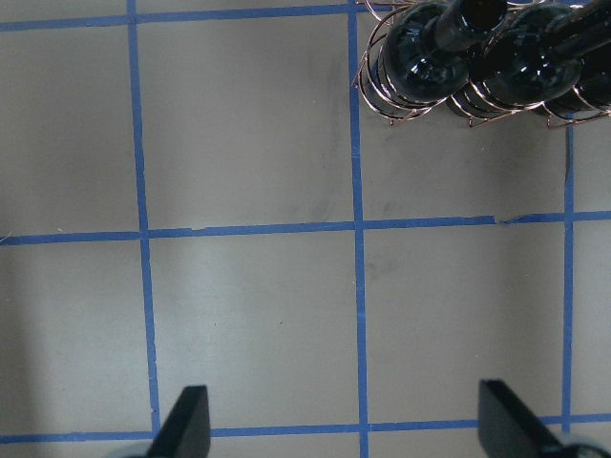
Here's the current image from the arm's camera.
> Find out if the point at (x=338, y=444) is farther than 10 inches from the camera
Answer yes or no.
Yes.
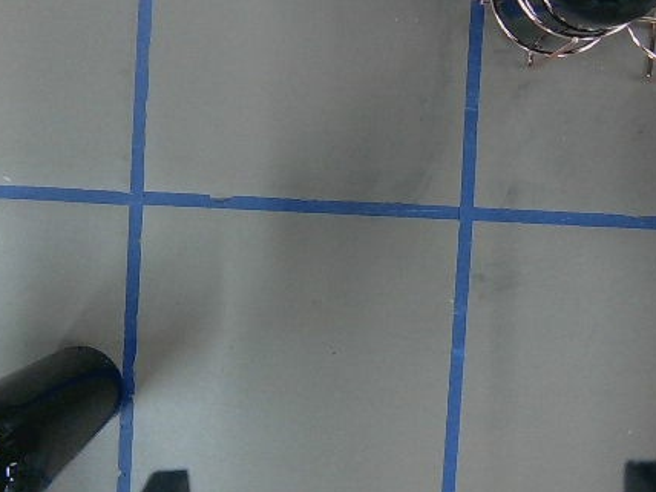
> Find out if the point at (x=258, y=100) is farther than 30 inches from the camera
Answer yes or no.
No.
